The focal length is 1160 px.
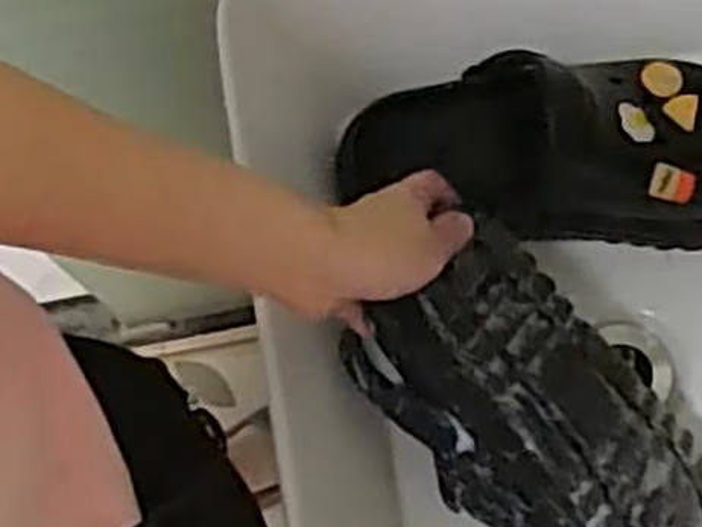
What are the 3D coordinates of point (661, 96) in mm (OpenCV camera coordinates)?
(166, -89, 612)

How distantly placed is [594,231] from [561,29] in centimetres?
11.4

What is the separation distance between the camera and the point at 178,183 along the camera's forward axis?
0.44m

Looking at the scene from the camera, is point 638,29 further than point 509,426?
Yes

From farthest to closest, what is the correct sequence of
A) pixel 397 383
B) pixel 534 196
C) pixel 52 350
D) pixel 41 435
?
pixel 534 196 → pixel 397 383 → pixel 52 350 → pixel 41 435

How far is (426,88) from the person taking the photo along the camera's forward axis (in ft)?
2.11

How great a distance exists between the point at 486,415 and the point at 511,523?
64 millimetres

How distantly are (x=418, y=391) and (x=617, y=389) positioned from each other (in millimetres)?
106

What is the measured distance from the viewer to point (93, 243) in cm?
44.5

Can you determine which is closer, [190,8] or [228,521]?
[228,521]

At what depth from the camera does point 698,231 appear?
0.64m

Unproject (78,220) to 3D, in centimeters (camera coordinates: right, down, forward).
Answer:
(-9.8, -1.5, 43.2)

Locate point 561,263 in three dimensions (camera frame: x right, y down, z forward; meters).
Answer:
(0.123, 0.000, 0.670)

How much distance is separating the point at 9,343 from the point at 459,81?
28.3 centimetres

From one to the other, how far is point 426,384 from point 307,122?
183mm

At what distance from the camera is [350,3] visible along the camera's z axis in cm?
63.1

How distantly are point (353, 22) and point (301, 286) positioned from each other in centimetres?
20.5

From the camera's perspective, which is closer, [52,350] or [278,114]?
[52,350]

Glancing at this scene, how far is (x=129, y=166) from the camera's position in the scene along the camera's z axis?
43.3 cm

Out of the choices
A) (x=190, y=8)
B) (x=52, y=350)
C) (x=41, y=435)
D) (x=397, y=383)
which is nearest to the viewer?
(x=41, y=435)

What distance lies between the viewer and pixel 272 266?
1.563 feet

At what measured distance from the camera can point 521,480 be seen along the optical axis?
0.54 meters

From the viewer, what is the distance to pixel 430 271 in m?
0.52
